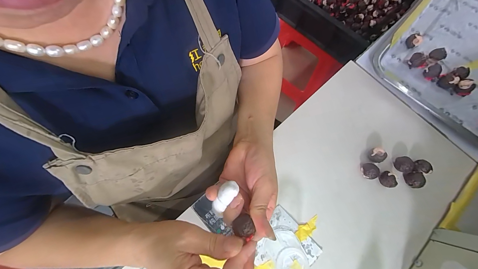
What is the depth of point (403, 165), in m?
0.320
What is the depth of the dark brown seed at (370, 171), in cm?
32.7
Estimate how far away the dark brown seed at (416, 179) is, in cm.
32.7
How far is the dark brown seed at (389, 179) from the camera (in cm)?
32.4
